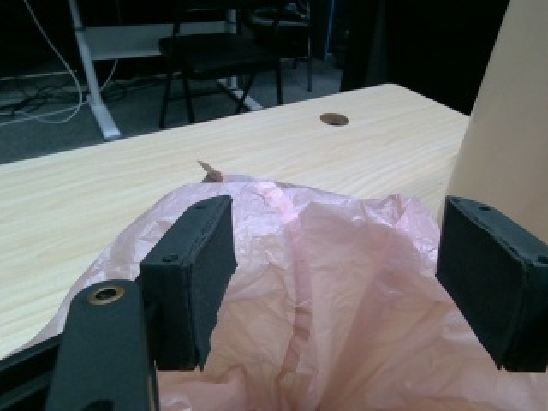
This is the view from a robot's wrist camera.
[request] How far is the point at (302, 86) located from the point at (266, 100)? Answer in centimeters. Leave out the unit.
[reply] 35.9
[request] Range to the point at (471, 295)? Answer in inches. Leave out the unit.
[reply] 3.3
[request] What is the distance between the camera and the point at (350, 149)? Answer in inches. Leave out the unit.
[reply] 21.5
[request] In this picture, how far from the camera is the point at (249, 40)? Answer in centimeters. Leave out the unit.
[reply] 170.5
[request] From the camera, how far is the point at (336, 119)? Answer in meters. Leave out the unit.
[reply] 0.627
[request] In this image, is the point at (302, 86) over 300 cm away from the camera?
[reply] no
